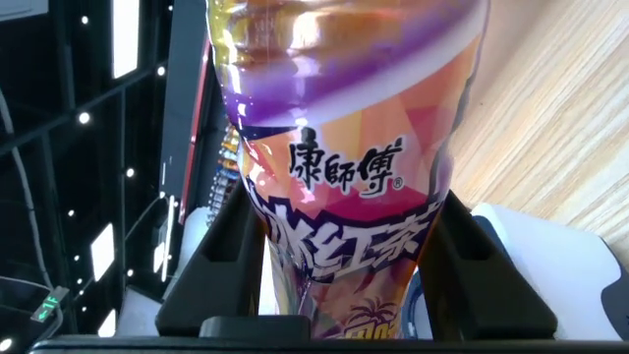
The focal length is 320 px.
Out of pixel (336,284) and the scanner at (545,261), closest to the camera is pixel (336,284).
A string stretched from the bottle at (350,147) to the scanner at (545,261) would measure 4.7 inches.
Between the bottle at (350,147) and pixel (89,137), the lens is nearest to the bottle at (350,147).
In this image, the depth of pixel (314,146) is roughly 2.6 inches.
